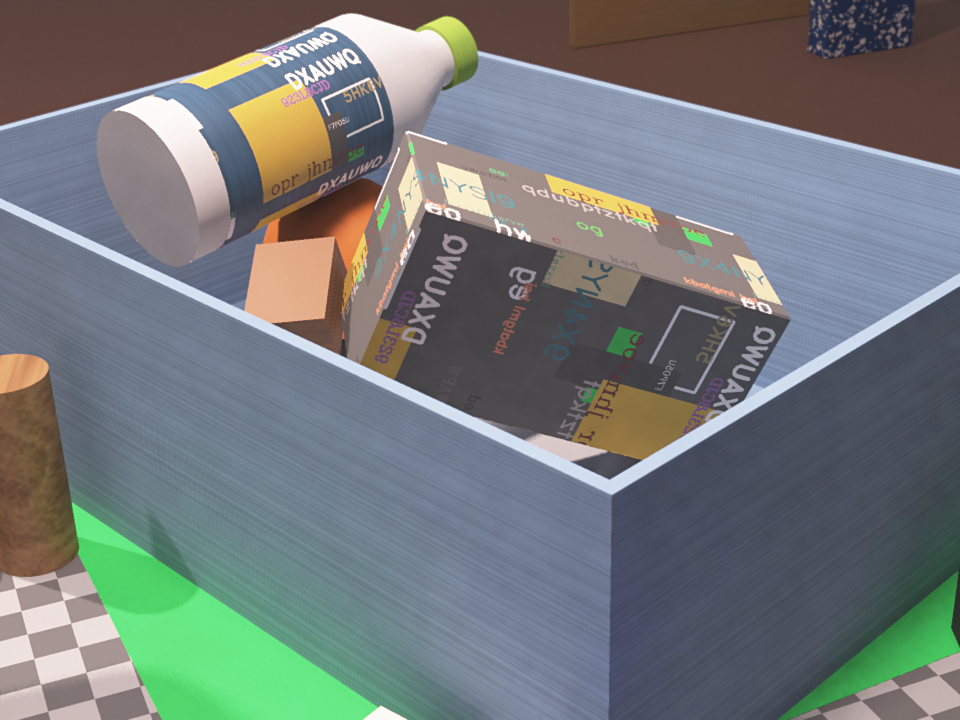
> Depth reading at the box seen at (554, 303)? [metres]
0.527 m
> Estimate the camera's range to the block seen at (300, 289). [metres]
0.557 m
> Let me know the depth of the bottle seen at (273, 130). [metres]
0.597 m
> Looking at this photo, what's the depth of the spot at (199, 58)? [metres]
3.449 m
